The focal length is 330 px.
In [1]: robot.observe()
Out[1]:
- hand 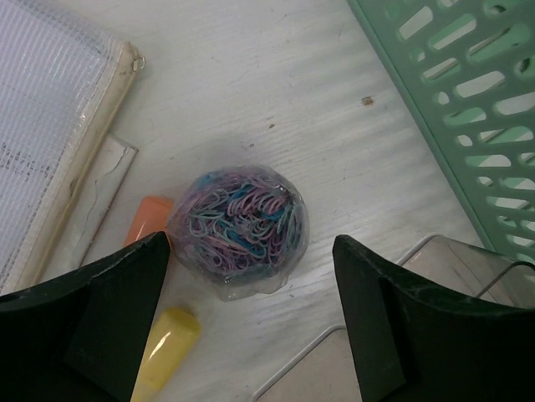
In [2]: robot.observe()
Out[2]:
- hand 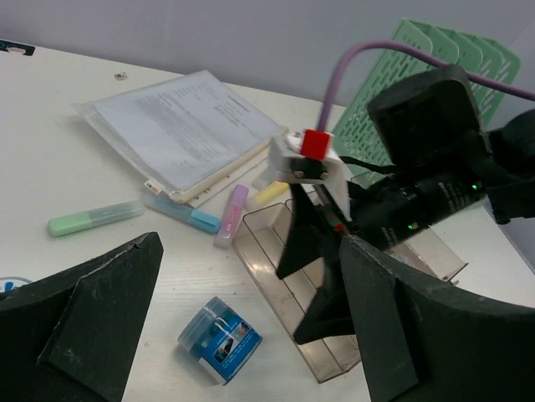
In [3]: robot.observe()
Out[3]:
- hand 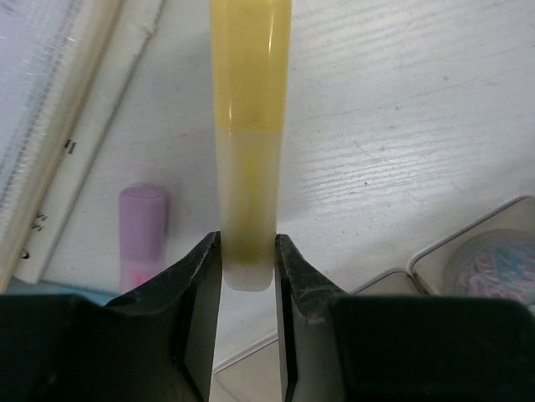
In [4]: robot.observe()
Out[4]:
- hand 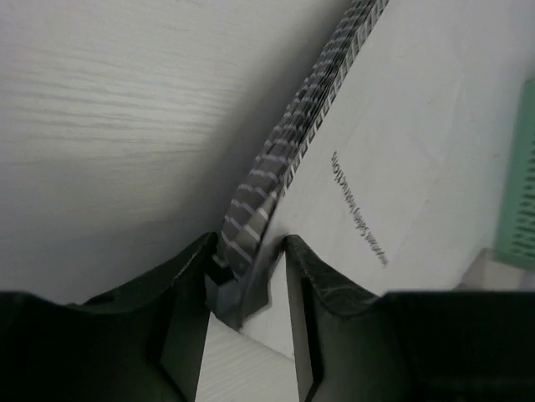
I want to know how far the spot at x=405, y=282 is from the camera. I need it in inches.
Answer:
12.1 inches
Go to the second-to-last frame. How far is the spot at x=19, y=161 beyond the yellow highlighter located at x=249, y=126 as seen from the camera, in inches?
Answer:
1.8 inches
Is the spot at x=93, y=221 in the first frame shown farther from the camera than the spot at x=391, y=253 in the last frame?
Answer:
no
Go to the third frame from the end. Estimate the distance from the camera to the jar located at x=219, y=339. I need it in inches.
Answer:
13.1 inches
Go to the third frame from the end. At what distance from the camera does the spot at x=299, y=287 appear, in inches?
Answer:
18.7 inches
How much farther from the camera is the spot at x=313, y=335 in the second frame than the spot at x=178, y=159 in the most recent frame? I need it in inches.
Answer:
6.3 inches
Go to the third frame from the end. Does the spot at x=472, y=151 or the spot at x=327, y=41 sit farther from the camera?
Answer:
the spot at x=327, y=41
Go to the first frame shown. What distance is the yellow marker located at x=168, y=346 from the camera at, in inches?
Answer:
6.7 inches
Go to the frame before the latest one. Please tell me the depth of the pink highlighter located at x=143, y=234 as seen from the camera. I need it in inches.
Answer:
6.9 inches
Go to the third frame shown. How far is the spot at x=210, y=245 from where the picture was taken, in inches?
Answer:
4.9 inches
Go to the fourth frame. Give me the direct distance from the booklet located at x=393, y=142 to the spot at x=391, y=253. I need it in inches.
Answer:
3.8 inches
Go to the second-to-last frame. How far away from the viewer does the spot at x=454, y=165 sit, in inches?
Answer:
6.6 inches
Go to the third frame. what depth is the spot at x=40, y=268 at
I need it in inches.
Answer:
7.9 inches
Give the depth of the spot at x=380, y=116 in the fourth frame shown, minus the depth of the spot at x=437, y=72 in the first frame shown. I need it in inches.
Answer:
2.2 inches
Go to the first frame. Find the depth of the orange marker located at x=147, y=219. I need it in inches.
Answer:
6.4 inches
